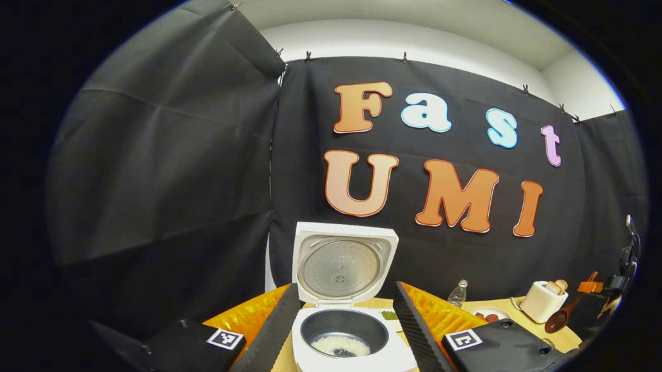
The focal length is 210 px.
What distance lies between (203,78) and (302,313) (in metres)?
0.85

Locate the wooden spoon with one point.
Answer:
(559, 319)

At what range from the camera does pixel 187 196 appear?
497mm

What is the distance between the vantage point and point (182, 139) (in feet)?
1.52

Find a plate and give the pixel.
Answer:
(499,313)

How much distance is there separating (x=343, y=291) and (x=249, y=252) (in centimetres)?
55.8

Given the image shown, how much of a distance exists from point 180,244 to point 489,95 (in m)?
1.50

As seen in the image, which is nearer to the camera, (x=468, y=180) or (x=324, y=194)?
(x=468, y=180)

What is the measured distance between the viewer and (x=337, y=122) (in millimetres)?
924

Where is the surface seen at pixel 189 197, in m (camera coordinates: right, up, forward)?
(-0.433, -0.026, 0.506)

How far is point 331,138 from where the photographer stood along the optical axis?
0.93 metres

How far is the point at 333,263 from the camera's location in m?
0.43

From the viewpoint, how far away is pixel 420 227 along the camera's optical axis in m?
0.79

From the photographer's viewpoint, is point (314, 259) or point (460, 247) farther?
point (460, 247)

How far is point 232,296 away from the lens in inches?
26.44

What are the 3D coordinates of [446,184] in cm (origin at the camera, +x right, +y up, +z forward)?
(49.1, 1.9, 76.0)

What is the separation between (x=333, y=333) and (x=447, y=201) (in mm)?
718

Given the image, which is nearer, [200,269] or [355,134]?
[200,269]

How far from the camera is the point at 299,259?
41.0 centimetres

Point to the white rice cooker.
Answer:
(350,369)
